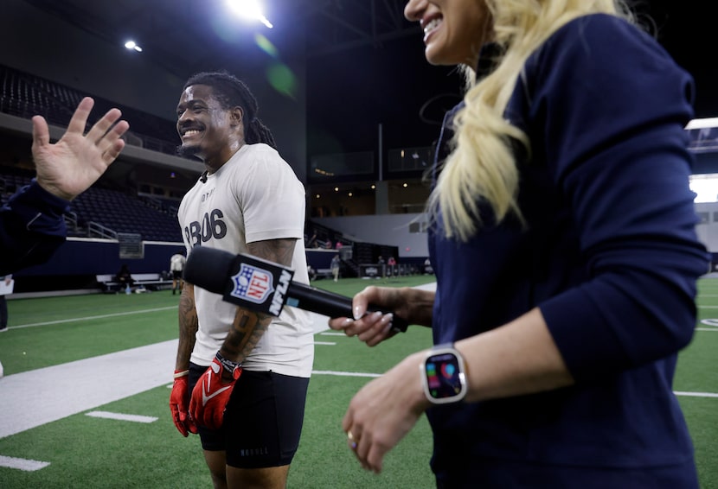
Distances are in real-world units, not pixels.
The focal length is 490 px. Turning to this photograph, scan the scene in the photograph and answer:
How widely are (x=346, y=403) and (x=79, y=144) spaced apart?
3.16 meters

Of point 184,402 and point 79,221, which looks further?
point 79,221

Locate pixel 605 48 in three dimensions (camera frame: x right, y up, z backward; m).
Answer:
(0.36, 0.29, -0.72)

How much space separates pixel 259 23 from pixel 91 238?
45.2ft

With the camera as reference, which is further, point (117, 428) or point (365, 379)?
point (365, 379)

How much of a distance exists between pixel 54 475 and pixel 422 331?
613cm

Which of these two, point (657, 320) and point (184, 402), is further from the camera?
point (184, 402)

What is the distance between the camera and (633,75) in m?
0.69

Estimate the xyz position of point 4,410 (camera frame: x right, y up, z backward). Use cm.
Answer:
(-287, -135, -397)

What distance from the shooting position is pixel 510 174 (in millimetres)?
786

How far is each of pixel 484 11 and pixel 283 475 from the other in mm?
1753

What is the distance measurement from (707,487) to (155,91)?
2855 cm

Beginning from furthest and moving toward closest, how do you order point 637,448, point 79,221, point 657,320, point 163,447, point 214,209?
point 79,221 > point 163,447 > point 214,209 > point 637,448 > point 657,320

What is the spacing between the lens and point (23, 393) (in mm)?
4418

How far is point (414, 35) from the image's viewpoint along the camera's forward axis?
89.9 feet

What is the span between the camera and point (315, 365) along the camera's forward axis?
5.72m

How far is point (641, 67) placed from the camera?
2.27 feet

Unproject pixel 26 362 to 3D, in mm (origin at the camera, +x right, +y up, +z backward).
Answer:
(-3873, -1375, -5707)

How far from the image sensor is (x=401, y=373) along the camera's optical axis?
77cm

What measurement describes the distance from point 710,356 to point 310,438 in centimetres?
513

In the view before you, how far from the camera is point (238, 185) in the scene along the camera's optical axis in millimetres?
2051

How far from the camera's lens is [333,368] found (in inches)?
218

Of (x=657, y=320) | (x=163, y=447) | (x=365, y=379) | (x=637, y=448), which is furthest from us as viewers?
(x=365, y=379)
